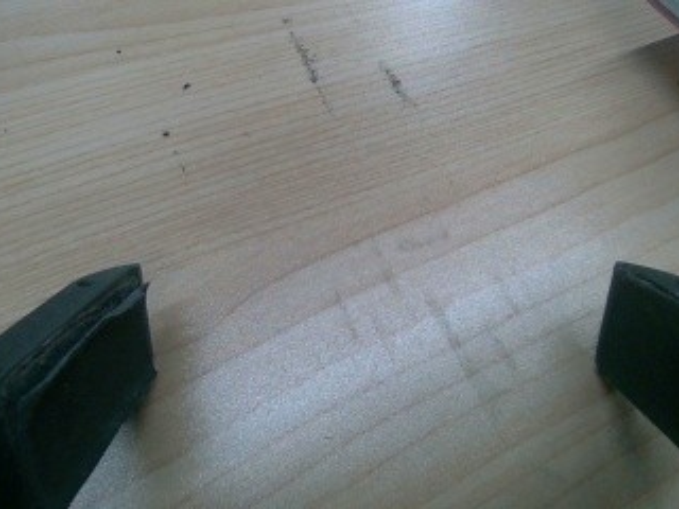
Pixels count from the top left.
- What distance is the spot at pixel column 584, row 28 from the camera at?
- Around 14.4 cm.
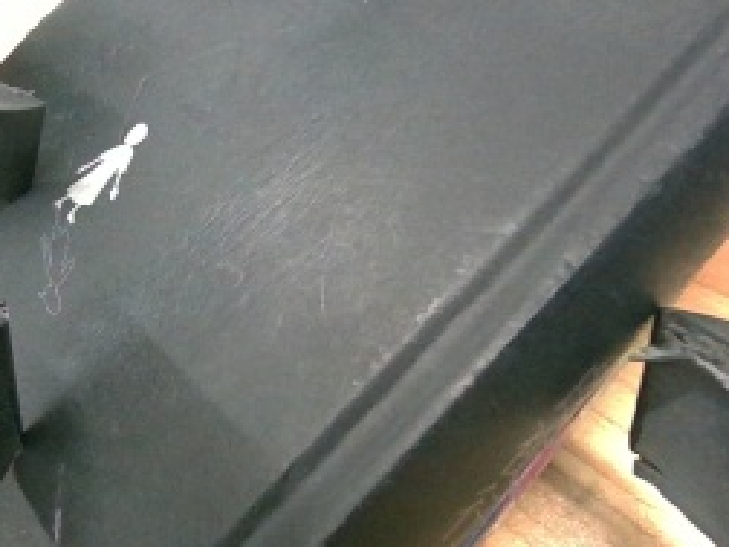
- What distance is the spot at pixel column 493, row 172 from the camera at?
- Around 8.0 cm.
